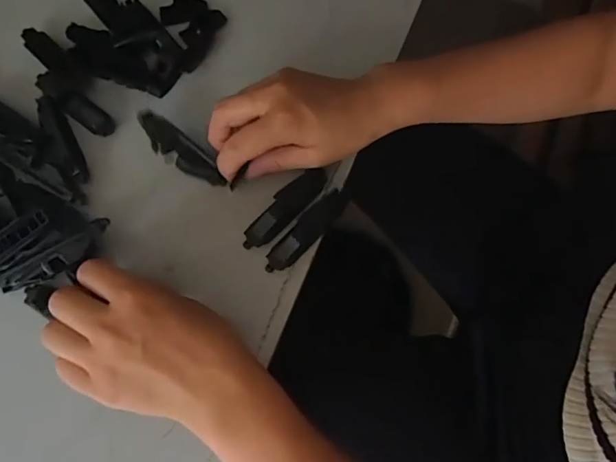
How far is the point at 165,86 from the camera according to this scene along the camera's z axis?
393mm

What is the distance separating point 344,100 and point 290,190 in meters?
0.08

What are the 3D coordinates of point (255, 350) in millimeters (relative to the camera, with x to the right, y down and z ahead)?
(-37, 85, 333)

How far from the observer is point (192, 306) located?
298 mm

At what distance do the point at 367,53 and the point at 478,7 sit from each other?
2.756 ft

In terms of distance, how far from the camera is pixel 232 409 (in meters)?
0.27

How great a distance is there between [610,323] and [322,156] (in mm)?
241

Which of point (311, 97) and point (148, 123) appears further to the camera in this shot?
point (148, 123)

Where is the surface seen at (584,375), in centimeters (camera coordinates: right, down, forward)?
(20.7, 10.8, 35.3)

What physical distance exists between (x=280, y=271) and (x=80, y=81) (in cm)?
22.4

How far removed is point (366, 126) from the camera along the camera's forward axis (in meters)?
0.34

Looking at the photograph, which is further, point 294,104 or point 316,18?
point 316,18

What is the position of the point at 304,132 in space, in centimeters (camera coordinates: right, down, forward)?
(-0.3, -6.8, 32.2)

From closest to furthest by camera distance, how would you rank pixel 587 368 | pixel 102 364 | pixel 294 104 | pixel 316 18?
pixel 102 364 < pixel 294 104 < pixel 587 368 < pixel 316 18

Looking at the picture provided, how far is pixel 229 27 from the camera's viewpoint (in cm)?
40.6

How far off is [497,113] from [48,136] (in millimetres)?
353

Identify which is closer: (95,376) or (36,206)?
(95,376)

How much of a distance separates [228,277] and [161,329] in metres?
0.09

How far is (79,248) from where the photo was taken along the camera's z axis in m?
0.32

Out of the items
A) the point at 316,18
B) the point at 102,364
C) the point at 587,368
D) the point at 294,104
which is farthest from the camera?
the point at 316,18

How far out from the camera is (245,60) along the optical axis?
1.321ft

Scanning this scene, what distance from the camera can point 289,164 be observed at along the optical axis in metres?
0.35

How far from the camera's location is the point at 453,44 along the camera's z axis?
3.732 ft
